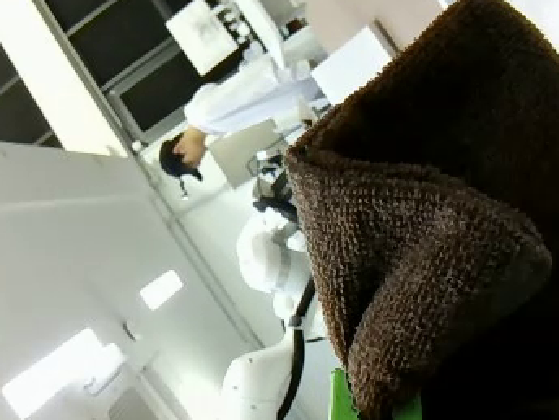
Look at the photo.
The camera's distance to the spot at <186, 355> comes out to 4.33 m.
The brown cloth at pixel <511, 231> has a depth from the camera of 0.11 m.
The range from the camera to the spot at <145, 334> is 3.98 m.
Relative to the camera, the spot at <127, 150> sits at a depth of 6.07 m.
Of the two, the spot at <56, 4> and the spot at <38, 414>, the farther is the spot at <56, 4>.
